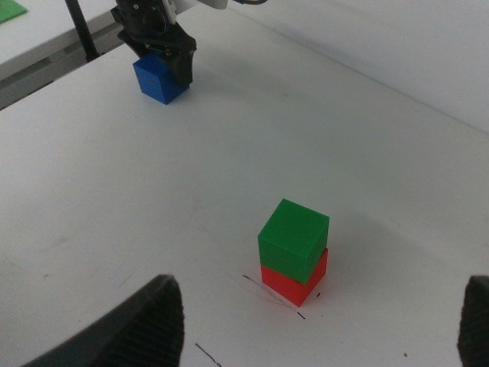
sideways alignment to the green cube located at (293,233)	left by 0.011 m
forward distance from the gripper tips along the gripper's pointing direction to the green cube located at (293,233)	0.275 m
